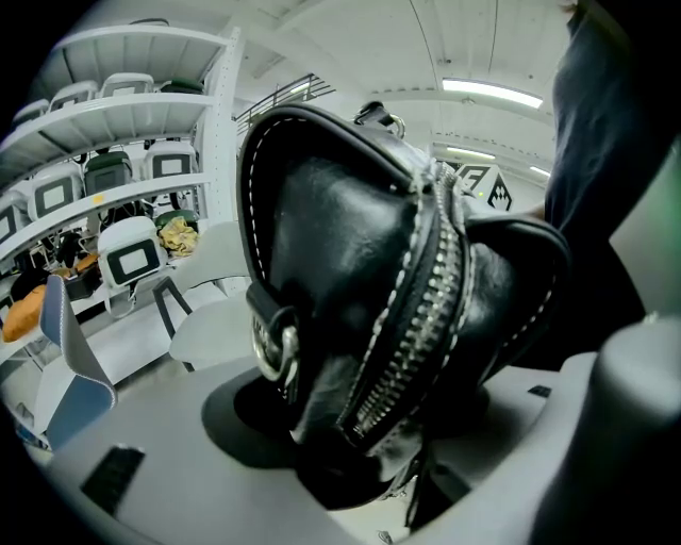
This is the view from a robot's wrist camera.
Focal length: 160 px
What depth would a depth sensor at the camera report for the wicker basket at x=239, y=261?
I can't tell, because I don't see any wicker basket.
